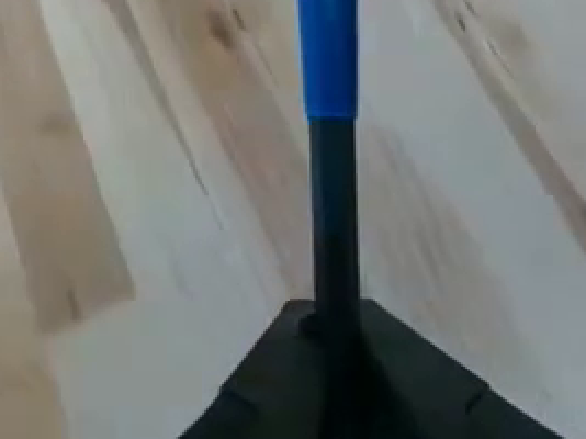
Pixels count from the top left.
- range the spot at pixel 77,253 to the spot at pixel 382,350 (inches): 10
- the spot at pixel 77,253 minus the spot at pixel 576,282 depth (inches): 2
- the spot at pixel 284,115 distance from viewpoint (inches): 12
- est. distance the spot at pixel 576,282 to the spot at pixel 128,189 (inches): 7
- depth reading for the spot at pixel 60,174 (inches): 13
